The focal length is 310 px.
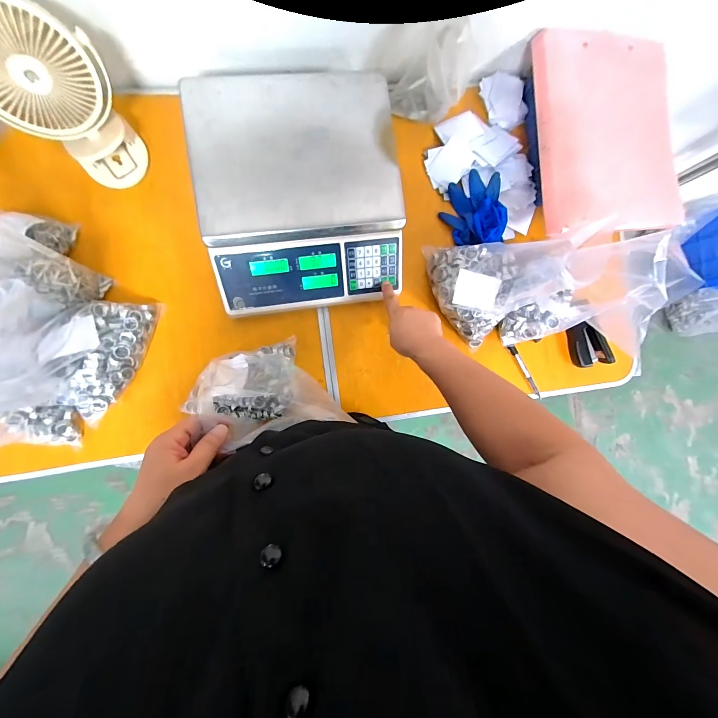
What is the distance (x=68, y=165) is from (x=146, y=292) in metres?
0.22

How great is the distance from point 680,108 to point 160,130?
1.21 metres

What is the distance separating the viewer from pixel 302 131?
1.402ft

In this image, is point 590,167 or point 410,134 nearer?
point 590,167

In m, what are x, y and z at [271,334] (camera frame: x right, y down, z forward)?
(-0.152, -0.042, 0.539)

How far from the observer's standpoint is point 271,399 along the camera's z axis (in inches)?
19.93

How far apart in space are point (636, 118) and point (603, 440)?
1.28m

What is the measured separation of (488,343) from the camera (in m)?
0.59

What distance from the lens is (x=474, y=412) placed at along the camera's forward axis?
0.35m

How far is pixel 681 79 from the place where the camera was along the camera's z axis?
775mm

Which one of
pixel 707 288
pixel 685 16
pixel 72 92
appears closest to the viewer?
pixel 72 92

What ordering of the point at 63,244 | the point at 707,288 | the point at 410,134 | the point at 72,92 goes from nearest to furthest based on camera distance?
1. the point at 72,92
2. the point at 63,244
3. the point at 410,134
4. the point at 707,288

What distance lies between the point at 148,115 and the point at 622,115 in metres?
0.74

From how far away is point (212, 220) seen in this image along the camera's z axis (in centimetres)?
42.2

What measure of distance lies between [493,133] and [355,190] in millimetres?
317

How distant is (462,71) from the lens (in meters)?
0.47

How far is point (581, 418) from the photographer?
132.4 cm

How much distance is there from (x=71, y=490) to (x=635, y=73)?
183.7cm

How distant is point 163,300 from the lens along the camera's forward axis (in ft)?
1.67

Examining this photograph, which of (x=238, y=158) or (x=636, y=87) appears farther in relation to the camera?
(x=636, y=87)

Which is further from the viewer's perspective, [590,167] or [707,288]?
[707,288]

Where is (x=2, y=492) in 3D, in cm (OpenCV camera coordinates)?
(-119.6, 44.9, 104.3)

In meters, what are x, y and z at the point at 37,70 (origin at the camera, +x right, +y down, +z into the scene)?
(-0.389, -0.350, 0.377)
